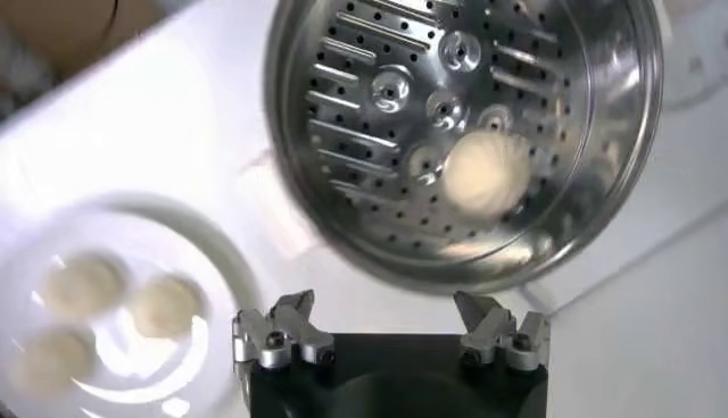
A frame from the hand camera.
The pot is at a depth of 340 mm.
The bun has a width of 73 mm.
distance from the pot at pixel (x=342, y=148) to the bun at pixel (x=488, y=174) is roughly 130 mm
